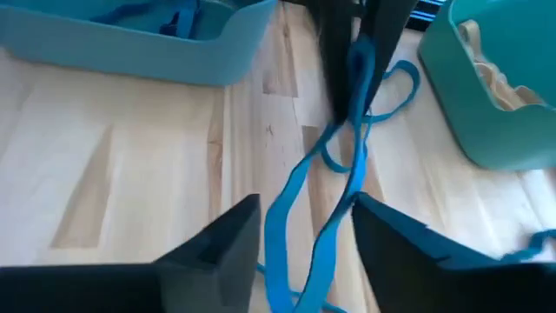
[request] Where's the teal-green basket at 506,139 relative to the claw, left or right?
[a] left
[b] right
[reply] b
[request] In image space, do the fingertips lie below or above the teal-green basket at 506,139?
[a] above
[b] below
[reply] b
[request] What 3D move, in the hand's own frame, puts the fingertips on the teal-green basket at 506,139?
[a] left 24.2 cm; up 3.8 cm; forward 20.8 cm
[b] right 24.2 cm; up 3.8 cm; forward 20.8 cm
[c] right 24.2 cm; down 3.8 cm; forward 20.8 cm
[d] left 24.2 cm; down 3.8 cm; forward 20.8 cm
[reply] c
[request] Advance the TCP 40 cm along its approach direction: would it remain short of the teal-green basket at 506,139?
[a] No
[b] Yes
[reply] a
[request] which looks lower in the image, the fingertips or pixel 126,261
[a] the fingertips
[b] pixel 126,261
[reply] b
